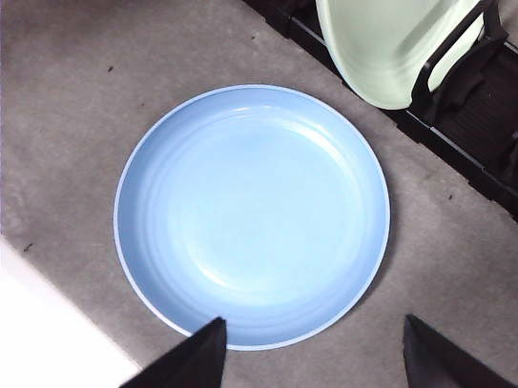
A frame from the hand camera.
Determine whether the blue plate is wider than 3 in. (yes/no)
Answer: yes
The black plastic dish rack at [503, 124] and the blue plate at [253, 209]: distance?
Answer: Measured point to point, the black plastic dish rack at [503, 124] and the blue plate at [253, 209] are 8.5 in apart.
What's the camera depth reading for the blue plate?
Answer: The camera is separated from the blue plate by 13.3 in.
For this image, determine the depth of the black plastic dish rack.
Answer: The depth of the black plastic dish rack is 14.1 in.
